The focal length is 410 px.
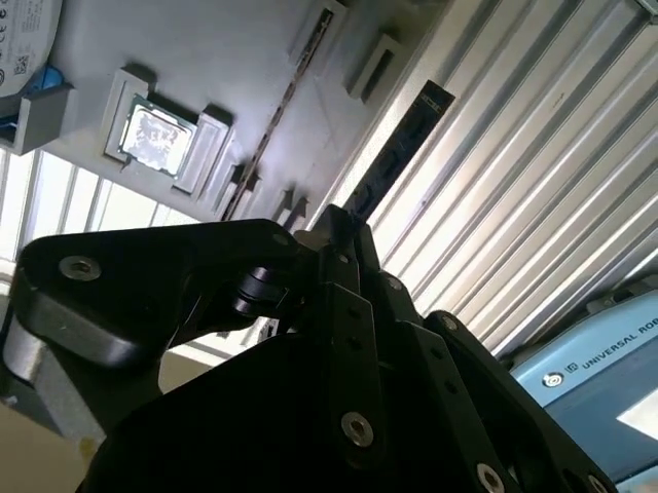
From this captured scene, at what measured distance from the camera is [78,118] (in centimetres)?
23.7

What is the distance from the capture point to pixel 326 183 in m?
0.265

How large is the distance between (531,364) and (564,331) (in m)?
0.037

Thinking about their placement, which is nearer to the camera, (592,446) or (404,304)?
(404,304)

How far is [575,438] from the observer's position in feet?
1.234

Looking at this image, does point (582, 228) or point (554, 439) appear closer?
point (554, 439)

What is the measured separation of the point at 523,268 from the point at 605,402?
15.3 cm

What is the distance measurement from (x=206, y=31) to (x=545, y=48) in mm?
191

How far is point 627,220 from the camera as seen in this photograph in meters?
0.291

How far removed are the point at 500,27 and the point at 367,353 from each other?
22.3 cm

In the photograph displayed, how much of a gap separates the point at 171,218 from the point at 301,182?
96 mm

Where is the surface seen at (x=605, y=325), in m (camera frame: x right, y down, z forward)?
(0.208, 0.060, 0.302)

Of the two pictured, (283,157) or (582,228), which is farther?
(582,228)

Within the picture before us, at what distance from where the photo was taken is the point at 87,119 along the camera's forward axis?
238 millimetres

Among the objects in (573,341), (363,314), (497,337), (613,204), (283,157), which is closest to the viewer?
(363,314)

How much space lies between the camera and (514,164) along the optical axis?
10.52 inches

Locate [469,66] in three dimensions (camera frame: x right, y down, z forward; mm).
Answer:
(82, -105, 235)

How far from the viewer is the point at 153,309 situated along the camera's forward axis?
0.237 ft

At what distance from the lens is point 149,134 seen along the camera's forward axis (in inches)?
9.15

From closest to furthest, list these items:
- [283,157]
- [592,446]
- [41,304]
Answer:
[41,304], [283,157], [592,446]

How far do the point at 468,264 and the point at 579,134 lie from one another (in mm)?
113

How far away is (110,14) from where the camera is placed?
21.1cm

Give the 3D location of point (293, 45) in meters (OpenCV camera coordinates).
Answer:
(-0.019, -0.110, 0.221)
